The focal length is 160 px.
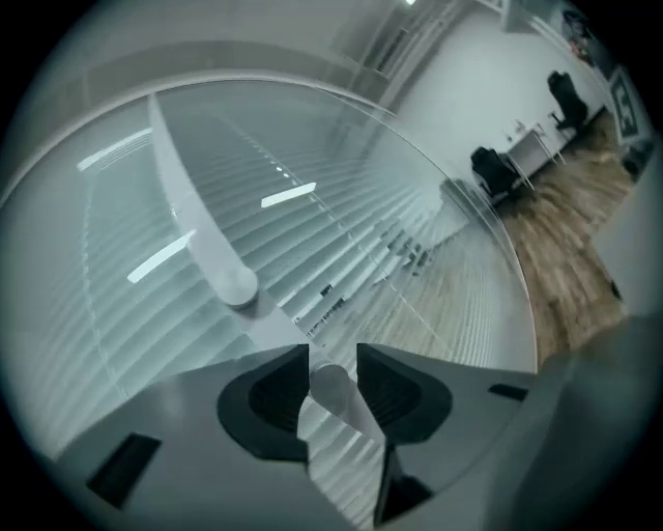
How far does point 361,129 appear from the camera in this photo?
0.554 metres

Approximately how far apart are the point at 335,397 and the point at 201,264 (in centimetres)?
14.2

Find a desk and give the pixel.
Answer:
(518, 157)

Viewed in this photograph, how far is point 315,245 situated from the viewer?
0.195 metres

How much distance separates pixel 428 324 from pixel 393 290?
0.259 feet

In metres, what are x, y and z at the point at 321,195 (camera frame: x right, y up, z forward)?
(-0.019, 0.116, 0.244)

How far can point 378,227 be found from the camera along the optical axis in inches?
10.23

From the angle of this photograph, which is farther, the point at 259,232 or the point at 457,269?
the point at 457,269

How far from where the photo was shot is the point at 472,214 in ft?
2.158

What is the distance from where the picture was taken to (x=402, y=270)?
234 mm

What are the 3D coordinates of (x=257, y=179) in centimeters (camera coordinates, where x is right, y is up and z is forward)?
(-11.7, 13.3, 21.0)

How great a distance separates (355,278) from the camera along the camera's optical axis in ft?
0.636

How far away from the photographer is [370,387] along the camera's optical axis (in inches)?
3.05

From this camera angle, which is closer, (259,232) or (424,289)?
(259,232)

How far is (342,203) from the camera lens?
0.253 metres

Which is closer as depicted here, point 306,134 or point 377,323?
point 377,323

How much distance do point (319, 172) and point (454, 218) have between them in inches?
19.59

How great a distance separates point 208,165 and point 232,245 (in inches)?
6.82
